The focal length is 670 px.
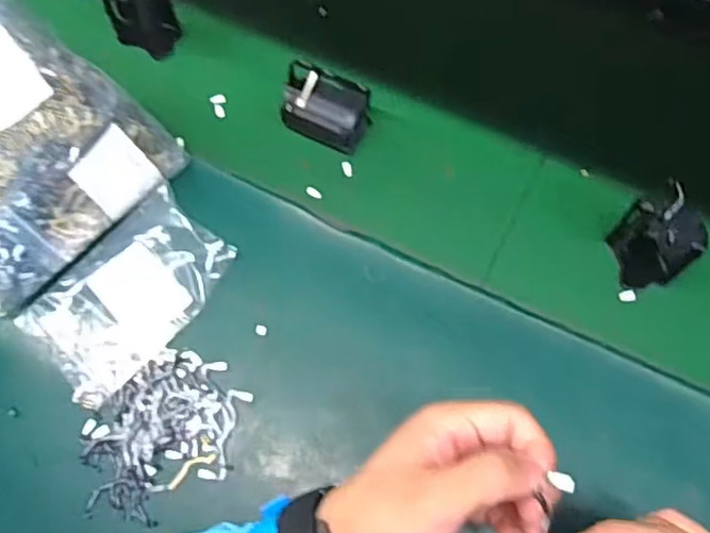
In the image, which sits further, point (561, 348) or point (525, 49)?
point (525, 49)

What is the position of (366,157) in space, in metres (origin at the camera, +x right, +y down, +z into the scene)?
(0.009, -0.088, 0.544)

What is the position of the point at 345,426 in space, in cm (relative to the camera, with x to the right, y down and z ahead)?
(-0.7, 11.1, 46.5)

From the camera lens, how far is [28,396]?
0.48 metres

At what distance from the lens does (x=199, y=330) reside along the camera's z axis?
19.17 inches

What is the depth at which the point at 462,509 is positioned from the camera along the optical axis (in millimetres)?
314

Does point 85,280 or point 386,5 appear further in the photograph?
point 386,5

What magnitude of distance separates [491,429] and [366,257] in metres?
0.18

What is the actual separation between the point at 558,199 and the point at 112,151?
334mm

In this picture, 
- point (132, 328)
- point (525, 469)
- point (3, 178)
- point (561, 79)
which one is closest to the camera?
point (525, 469)

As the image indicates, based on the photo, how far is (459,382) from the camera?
469mm

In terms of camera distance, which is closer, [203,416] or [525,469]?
[525,469]

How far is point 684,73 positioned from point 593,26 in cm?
10.2

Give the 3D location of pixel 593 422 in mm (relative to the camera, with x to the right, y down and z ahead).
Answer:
(160, 105, 450)

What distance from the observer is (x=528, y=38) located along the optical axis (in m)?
0.72

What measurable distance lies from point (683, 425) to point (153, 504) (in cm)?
35.6

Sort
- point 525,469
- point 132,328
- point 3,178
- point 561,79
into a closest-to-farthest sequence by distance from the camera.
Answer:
point 525,469 → point 3,178 → point 132,328 → point 561,79

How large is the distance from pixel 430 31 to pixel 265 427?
514 mm

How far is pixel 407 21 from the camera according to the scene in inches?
30.75

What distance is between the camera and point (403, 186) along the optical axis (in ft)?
1.78

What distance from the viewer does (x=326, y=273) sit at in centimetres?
49.7

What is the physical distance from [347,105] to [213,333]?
201 millimetres

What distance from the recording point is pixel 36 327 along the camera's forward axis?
1.609 feet
